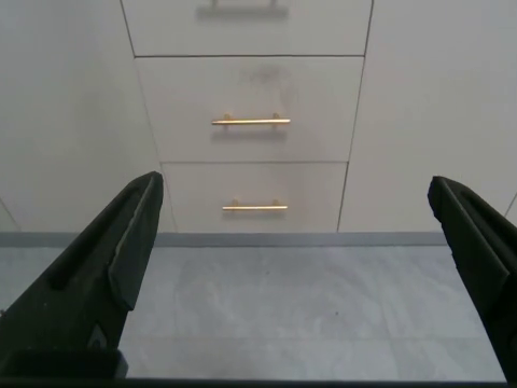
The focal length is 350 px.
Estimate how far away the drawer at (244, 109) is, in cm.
66.1
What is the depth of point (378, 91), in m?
0.64
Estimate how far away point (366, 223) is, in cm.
84.0
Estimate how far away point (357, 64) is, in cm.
61.0
